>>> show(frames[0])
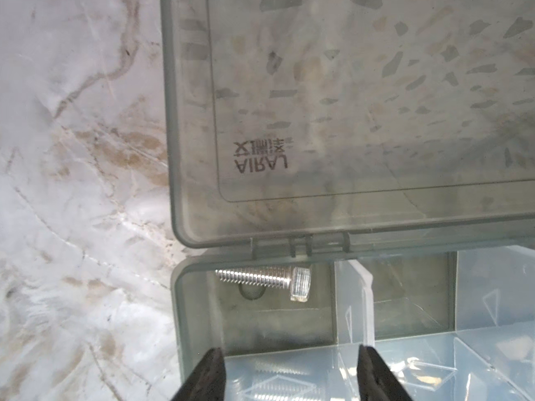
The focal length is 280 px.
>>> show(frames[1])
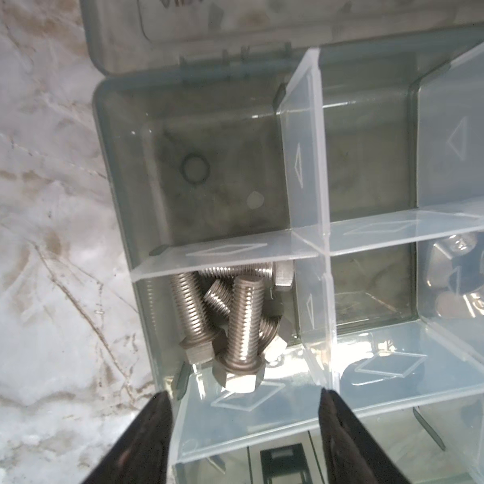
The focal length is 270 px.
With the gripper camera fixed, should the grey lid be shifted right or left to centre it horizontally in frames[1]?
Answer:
right
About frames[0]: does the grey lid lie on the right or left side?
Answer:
right
